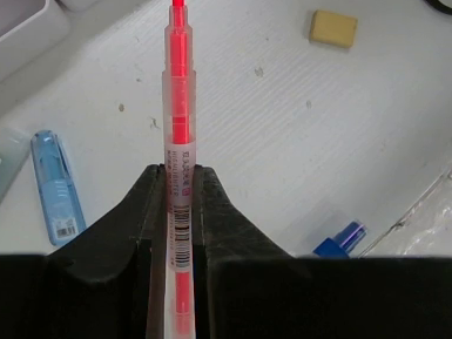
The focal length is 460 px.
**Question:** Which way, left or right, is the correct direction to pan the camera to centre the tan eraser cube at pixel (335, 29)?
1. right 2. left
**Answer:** 1

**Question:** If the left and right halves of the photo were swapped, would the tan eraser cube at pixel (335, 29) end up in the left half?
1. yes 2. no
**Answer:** 1

